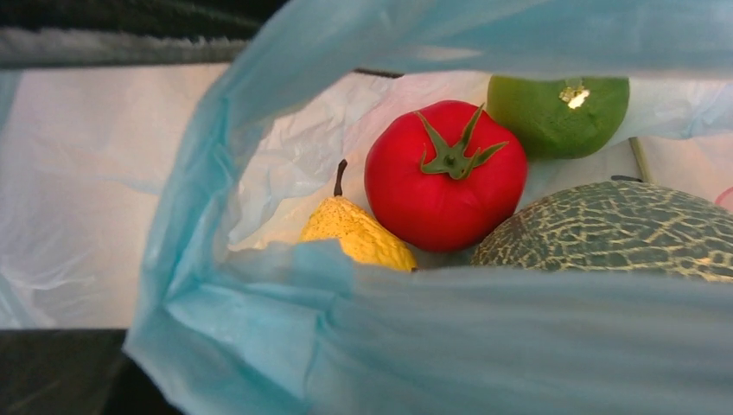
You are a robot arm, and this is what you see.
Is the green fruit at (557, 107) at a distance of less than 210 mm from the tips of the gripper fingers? Yes
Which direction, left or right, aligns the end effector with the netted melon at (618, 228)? Right
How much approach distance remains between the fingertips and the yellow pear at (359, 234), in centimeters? 3.2 cm
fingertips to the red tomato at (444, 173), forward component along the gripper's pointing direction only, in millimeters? 56 mm
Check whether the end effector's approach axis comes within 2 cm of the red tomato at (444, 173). No
